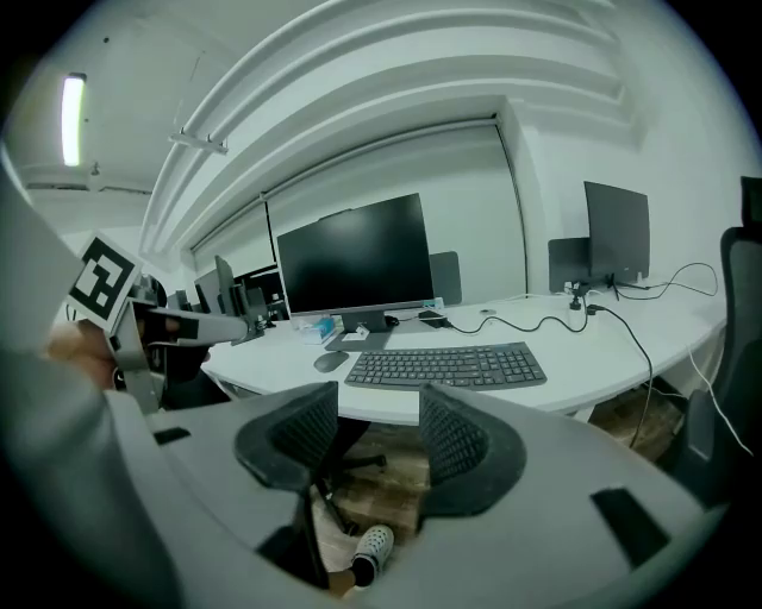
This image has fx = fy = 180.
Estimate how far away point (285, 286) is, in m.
0.65
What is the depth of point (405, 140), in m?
0.87
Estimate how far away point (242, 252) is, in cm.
147.7
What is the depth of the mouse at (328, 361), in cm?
51.6
